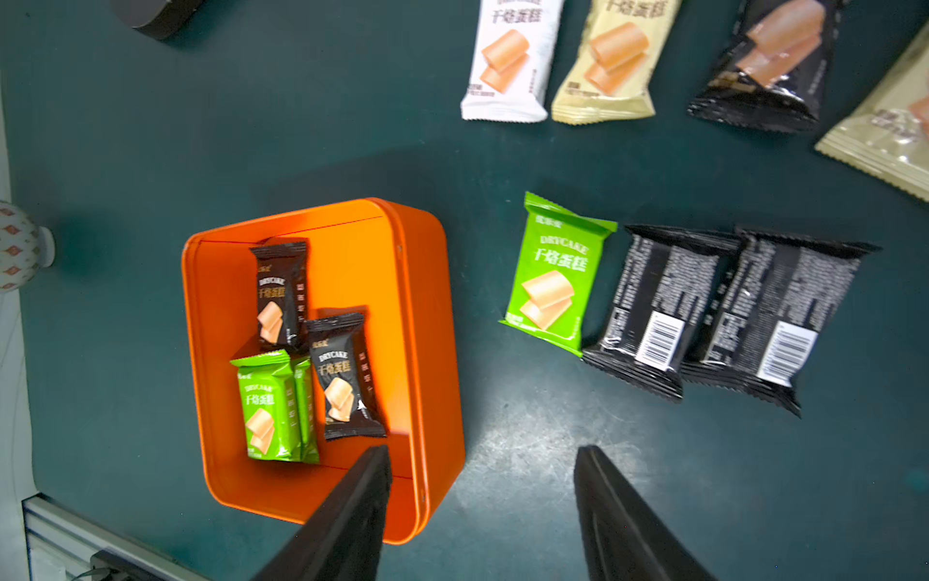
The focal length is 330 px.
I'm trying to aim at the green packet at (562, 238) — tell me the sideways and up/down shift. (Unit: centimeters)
right 5.3; up 2.7
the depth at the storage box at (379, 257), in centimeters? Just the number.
24.9
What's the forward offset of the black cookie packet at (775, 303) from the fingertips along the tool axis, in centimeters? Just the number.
7.0
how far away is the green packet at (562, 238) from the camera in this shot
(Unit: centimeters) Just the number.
18.7
